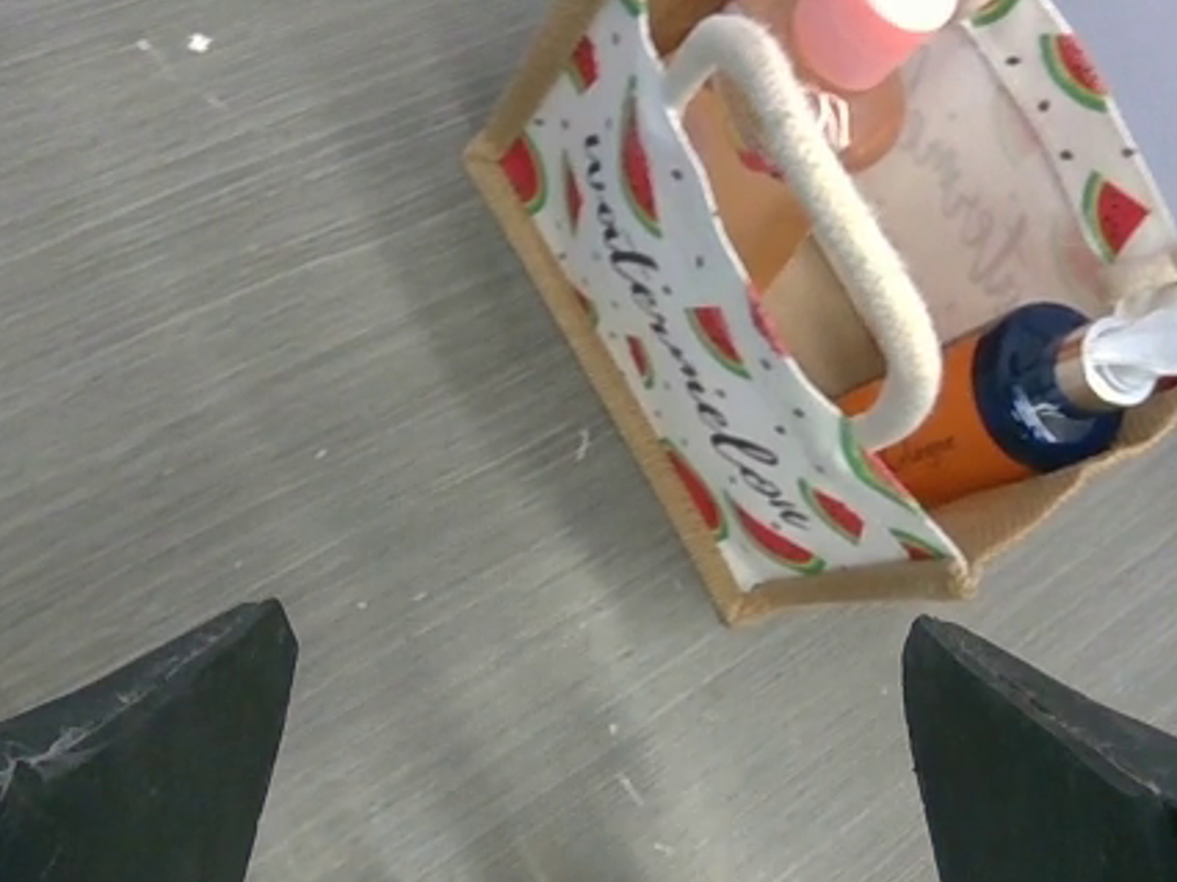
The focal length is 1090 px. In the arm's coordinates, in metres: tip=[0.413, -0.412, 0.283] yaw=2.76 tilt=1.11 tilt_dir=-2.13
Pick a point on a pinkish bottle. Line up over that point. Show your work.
Pinkish bottle: at (846, 34)
Where the gripper would land: (357, 686)
Gap right in the picture ≈ 0.087 m
Gap up in the picture ≈ 0.157 m
Picture right, in the arm's axes = (cos(yaw), sin(yaw)) = (cos(2.76), sin(2.76)) = (-0.928, 0.372)
Picture up, in the arm's axes = (-sin(yaw), cos(yaw)) = (-0.372, -0.928)
Move = gap right × picture right + gap up × picture up = 0.087 × (-0.928, 0.372) + 0.157 × (-0.372, -0.928) = (-0.139, -0.113) m
New position = tip + move = (0.413, -0.412) + (-0.139, -0.113) = (0.274, -0.525) m
Distance to move = √((-0.139)² + (-0.113)²) = 0.179 m
Lined up already (within 0.02 m)? 0.179 ≥ 0.02, so no
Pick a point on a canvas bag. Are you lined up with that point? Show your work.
Canvas bag: at (700, 454)
Where the gripper would land: (357, 686)
Gap right in the picture ≈ 0.114 m
Gap up in the picture ≈ 0.084 m
Picture right, in the arm's axes = (cos(yaw), sin(yaw)) = (cos(2.76), sin(2.76)) = (-0.928, 0.372)
Picture up, in the arm's axes = (-sin(yaw), cos(yaw)) = (-0.372, -0.928)
Move = gap right × picture right + gap up × picture up = 0.114 × (-0.928, 0.372) + 0.084 × (-0.372, -0.928) = (-0.137, -0.036) m
New position = tip + move = (0.413, -0.412) + (-0.137, -0.036) = (0.276, -0.448) m
Distance to move = √((-0.137)² + (-0.036)²) = 0.142 m
Lined up (within 0.02 m)? 0.142 ≥ 0.02, so no
